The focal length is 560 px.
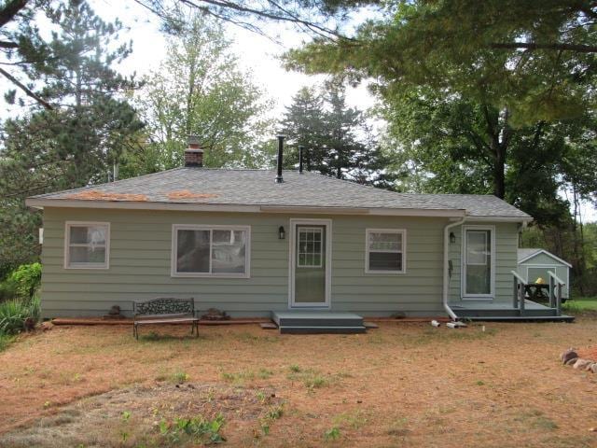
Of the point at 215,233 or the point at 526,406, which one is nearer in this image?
the point at 526,406

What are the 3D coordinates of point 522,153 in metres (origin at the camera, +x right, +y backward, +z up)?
(8.92, -22.33, 2.80)

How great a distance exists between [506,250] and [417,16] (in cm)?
835

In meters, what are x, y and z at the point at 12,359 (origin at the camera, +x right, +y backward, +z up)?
(-4.15, -8.14, -1.97)

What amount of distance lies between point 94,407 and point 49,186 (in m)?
14.1

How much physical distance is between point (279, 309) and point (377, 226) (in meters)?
2.77

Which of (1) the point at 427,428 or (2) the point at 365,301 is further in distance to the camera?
(2) the point at 365,301

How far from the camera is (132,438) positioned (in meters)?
4.51

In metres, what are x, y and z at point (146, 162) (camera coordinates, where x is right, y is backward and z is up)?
(-8.06, -29.84, 3.25)

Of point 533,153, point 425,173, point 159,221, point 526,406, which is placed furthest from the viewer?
point 425,173

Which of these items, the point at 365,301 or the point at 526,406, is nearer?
the point at 526,406

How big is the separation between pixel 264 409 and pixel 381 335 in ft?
17.6

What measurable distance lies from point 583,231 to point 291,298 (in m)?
32.7

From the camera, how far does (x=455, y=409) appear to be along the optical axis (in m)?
5.66

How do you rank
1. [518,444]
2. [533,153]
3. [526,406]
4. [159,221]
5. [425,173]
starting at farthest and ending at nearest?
1. [425,173]
2. [533,153]
3. [159,221]
4. [526,406]
5. [518,444]

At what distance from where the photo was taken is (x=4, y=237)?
58.4 feet

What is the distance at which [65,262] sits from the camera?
1130cm

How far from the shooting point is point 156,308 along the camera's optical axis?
10797 millimetres

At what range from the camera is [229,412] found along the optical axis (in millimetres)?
5336

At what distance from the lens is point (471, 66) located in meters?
7.72

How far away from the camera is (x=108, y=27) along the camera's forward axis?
23.4 ft

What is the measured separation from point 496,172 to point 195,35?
18123 mm

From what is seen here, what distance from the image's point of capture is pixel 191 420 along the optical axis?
484 cm
